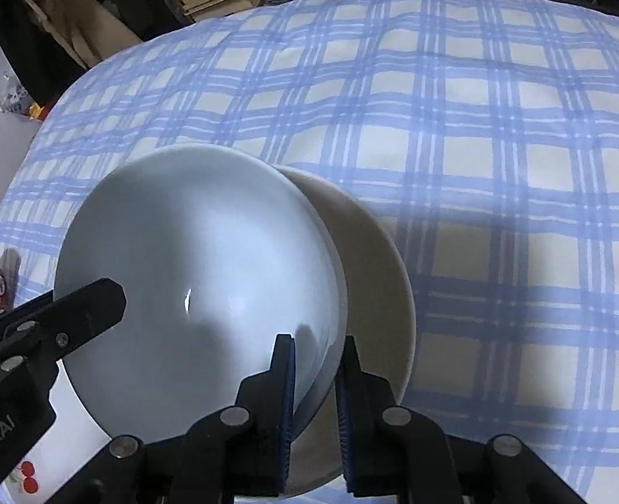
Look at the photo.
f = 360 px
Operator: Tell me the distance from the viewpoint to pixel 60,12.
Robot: 69.3 centimetres
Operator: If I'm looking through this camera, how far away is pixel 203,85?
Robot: 28.6 centimetres
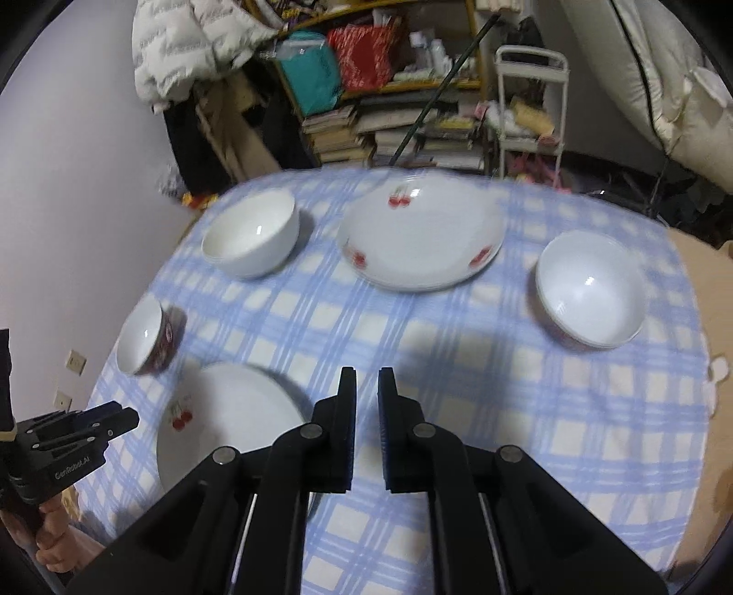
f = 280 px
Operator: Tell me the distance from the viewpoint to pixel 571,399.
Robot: 17.9 centimetres
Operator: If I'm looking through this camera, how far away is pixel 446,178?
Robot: 33.2 centimetres
